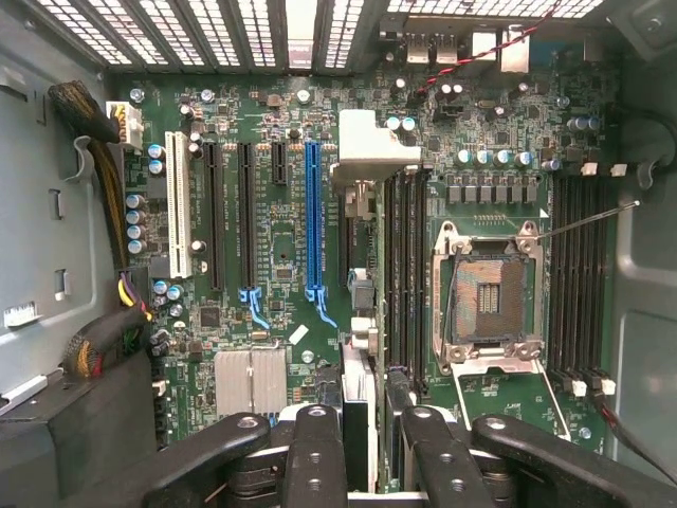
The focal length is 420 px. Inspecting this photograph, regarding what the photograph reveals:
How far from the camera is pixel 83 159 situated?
0.668 ft

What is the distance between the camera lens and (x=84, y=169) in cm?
20.6

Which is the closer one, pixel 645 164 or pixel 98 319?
pixel 98 319

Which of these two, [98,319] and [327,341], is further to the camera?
[327,341]

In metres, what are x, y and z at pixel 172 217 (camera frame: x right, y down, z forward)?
(-0.097, -0.025, 0.245)

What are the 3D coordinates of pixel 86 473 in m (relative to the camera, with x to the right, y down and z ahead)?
(-0.102, 0.087, 0.168)

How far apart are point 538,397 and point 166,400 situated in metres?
0.25

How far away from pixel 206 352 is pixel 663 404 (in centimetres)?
28.4

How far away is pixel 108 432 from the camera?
0.615 ft

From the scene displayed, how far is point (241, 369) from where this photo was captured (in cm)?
26.0

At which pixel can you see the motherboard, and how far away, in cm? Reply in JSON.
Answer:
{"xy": [276, 255], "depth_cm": 26.5}

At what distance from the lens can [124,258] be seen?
0.827ft

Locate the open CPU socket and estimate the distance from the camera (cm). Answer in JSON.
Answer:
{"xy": [492, 297], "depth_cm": 27.8}

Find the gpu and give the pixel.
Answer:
(359, 350)

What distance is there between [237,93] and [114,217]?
10.5cm

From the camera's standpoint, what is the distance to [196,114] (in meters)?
0.25

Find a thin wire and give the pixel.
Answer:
(592, 217)

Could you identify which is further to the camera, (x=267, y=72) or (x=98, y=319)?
(x=267, y=72)

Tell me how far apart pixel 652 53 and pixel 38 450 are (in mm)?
336

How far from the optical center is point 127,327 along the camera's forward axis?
0.662ft

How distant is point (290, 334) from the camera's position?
0.27m

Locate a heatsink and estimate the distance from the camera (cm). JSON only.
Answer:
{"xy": [252, 382], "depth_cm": 26.3}
